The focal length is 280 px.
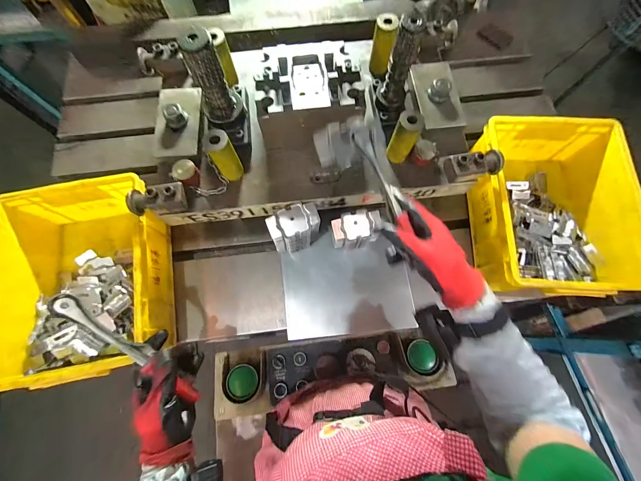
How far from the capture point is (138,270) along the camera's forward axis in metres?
0.479

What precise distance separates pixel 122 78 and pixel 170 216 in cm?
56.3

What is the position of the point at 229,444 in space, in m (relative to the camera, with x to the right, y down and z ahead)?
(-0.408, 0.913, 1.259)

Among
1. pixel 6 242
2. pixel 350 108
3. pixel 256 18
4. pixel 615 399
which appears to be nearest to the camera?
pixel 350 108

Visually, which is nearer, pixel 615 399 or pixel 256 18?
pixel 256 18

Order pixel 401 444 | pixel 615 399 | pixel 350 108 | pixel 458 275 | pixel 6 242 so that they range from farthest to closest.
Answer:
pixel 615 399 → pixel 6 242 → pixel 350 108 → pixel 458 275 → pixel 401 444

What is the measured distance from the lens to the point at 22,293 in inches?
20.59

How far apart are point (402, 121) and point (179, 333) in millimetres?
578

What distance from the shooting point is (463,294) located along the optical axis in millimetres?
329

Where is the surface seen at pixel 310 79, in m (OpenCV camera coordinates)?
(-0.017, -0.271, 0.475)

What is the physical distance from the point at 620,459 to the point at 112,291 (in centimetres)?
132.4

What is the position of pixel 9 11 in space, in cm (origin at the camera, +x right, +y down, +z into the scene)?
(-108.4, -79.9, 97.9)

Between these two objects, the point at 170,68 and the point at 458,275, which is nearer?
the point at 458,275

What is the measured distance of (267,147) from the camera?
527 millimetres

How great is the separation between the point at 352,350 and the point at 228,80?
638mm

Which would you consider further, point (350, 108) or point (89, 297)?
point (89, 297)

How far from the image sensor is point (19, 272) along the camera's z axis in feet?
1.723

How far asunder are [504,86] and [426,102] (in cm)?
43.2

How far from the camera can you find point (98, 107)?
2.300 feet

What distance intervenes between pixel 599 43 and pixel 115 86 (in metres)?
2.415

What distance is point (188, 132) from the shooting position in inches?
20.44

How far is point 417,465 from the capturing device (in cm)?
24.4

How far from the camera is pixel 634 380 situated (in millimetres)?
818
